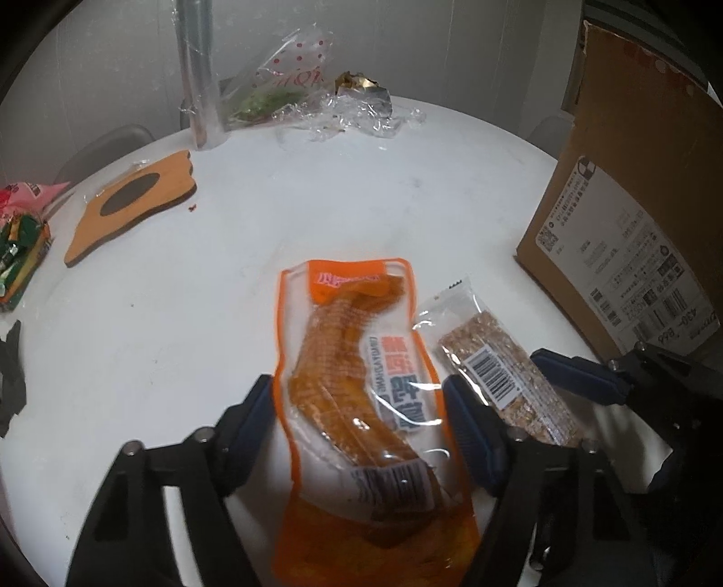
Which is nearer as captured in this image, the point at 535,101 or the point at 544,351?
the point at 544,351

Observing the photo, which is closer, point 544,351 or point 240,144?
point 544,351

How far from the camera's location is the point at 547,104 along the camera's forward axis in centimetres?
112.3

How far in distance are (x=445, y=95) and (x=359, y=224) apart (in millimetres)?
1384

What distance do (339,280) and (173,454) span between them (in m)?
0.121

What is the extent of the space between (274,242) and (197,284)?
2.45 inches

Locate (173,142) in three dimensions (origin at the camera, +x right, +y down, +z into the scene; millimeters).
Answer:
(-356, -311, 369)

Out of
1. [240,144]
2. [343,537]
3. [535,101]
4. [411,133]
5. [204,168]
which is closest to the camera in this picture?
[343,537]

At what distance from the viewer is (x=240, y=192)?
9.11 inches

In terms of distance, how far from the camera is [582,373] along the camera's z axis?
9.9 centimetres

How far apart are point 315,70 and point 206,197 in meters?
0.281

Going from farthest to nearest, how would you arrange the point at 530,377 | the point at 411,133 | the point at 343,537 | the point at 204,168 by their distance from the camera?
the point at 411,133 → the point at 204,168 → the point at 530,377 → the point at 343,537

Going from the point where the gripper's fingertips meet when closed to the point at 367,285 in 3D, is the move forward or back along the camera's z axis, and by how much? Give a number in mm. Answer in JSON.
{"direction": "forward", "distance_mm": 19}

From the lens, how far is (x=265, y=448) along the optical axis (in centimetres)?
10.6

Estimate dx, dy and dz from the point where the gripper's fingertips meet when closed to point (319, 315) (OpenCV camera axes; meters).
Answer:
(-0.020, -0.030, 0.010)

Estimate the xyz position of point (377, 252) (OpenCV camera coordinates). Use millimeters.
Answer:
(12, -36, 184)

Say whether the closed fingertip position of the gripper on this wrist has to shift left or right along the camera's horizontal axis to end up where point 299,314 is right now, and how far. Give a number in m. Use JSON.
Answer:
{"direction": "left", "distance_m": 0.033}

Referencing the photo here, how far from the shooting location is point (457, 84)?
3.343 feet

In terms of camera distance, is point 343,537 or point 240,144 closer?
point 343,537

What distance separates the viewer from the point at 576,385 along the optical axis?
0.104 metres

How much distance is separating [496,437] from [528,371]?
0.064 metres

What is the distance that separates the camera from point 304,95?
0.342 meters

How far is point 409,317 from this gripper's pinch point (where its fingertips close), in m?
0.044

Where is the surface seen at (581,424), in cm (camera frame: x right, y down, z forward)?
(12.9, 6.9, 11.1)

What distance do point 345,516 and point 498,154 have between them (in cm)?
46.1

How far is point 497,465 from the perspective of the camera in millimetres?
64

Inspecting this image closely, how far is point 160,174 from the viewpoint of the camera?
0.257 meters
